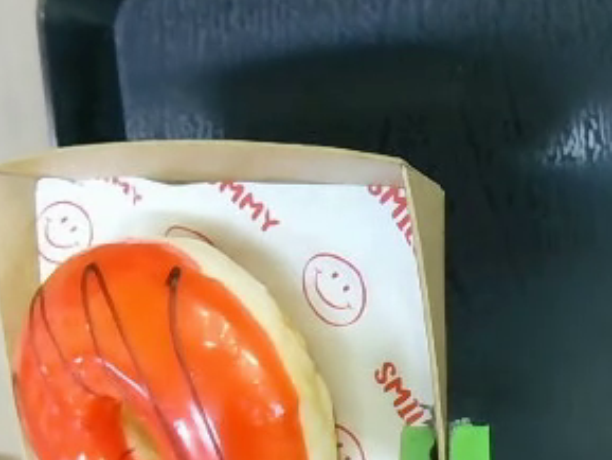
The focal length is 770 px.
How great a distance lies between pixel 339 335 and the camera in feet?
0.539

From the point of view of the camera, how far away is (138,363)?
0.516 feet

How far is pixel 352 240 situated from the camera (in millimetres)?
160

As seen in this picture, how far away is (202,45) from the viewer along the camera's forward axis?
0.277 m

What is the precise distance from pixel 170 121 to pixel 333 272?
0.477 ft

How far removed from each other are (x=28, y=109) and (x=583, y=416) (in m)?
0.256

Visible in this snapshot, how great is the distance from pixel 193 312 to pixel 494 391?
0.553 feet

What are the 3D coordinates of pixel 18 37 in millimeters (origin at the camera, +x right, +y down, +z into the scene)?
(-120, -79, 297)

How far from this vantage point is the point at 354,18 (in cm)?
26.2

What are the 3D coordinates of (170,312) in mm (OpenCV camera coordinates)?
(-28, 17, 156)

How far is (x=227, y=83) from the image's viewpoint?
278 millimetres

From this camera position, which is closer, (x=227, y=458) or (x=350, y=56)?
(x=227, y=458)

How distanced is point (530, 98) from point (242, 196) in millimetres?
131

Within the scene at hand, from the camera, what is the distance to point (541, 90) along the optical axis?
25.3cm

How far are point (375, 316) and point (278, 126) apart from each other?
132mm

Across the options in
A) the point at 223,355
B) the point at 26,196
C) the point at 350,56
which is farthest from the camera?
the point at 350,56

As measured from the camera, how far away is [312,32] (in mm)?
267

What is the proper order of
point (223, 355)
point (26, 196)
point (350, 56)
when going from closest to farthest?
point (223, 355) → point (26, 196) → point (350, 56)

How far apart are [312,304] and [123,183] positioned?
2.15 inches

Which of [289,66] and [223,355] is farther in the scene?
[289,66]

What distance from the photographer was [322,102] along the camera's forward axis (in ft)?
0.893

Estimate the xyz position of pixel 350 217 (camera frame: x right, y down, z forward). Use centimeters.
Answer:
(0.9, -0.3, 16.0)

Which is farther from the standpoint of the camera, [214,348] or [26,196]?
[26,196]
